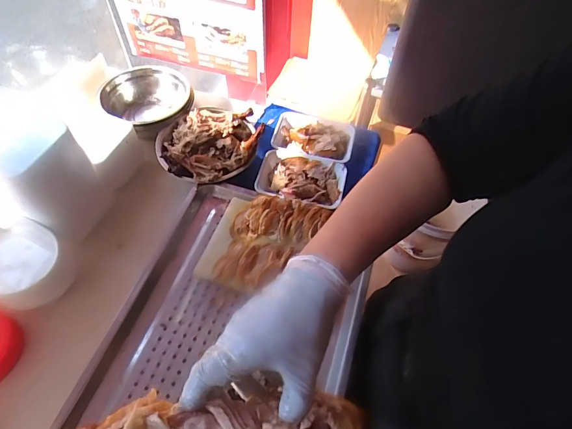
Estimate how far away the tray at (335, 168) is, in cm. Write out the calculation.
Edges: (259, 169), (344, 187)
Real size: about 17.4 cm
Size in the image = sqrt((344 - 259)^2 + (187 - 169)^2) = 87 px
Focal length: about 370 px
Distance from the camera = focal length * real size / size in the image = 370 * 17.4 / 87 = 74.0 cm
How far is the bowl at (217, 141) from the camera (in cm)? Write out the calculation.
Edges: (155, 146), (257, 146)
Real size: about 20.0 cm
Size in the image = 257 - 155 = 102 px
Distance from the camera = focal length * real size / size in the image = 370 * 20.0 / 102 = 72.5 cm
